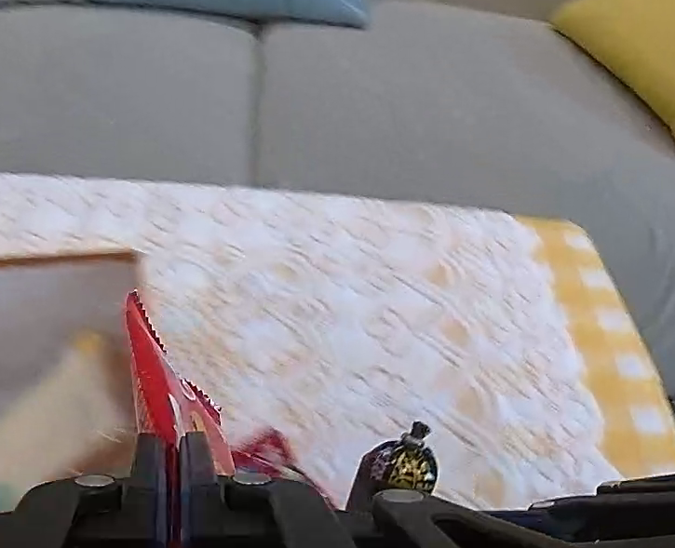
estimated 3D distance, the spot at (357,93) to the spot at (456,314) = 14.8 in.
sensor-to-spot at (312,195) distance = 25.9 in.
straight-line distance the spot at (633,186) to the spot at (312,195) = 16.2 in.
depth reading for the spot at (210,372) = 18.7 in.
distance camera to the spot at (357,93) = 32.8 in.
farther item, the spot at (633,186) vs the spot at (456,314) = The spot at (633,186).
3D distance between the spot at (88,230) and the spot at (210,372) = 7.5 in.
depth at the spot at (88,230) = 22.5 in.
